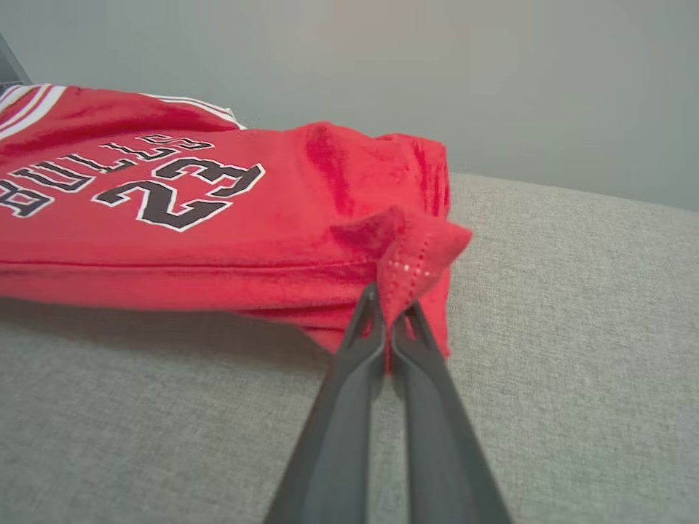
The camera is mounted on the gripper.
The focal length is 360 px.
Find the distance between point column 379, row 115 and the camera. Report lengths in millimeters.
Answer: around 468 mm
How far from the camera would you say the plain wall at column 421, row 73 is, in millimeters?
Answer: around 411 mm
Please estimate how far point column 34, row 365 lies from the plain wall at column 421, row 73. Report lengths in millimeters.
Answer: around 429 mm
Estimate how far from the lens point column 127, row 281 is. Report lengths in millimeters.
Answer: around 142 mm
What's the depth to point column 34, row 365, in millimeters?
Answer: around 169 mm
